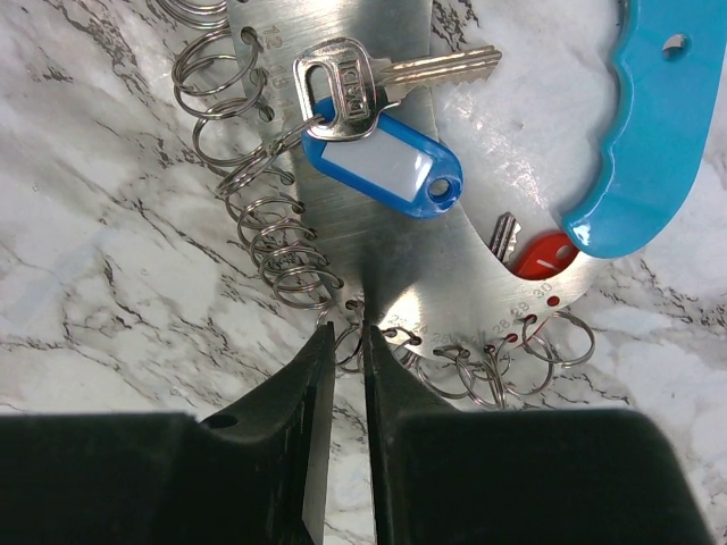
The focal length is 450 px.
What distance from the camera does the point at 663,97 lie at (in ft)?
0.393

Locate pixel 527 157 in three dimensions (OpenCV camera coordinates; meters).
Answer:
(0.048, -0.035, 0.133)

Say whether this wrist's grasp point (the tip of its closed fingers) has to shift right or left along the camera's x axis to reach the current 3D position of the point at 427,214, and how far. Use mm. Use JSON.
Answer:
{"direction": "right", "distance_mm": 24}

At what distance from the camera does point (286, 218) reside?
144mm

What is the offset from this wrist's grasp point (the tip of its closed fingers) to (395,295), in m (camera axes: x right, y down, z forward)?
(0.016, -0.012, 0.006)

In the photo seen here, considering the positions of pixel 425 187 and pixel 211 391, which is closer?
pixel 425 187

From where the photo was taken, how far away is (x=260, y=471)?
50 millimetres

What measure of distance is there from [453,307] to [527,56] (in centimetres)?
8.1

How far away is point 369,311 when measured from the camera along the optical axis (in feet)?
0.521

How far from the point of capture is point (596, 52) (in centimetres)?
11.9

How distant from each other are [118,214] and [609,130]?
15.4cm

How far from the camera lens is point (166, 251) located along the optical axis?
15.1 centimetres

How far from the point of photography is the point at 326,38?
11.8 cm

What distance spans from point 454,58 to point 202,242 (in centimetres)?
9.6

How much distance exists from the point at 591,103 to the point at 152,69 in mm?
124

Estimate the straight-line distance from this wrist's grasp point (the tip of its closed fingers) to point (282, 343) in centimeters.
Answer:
3.4

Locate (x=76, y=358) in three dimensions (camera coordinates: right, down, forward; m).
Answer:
(-0.115, 0.033, 0.175)

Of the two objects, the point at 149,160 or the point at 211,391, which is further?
the point at 211,391

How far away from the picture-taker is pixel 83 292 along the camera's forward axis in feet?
0.525

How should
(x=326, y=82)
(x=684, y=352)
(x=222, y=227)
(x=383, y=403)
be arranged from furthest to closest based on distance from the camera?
(x=684, y=352), (x=222, y=227), (x=326, y=82), (x=383, y=403)

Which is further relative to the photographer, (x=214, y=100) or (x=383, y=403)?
(x=214, y=100)

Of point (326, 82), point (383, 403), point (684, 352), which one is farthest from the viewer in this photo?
point (684, 352)

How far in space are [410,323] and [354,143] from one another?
2.71 inches

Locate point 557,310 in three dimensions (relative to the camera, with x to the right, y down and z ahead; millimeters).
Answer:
(68, 13, 159)

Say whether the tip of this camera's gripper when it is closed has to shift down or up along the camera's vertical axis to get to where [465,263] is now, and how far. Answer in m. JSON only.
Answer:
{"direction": "up", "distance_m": 0.023}

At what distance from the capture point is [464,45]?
0.390 feet

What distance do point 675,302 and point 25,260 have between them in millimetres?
230
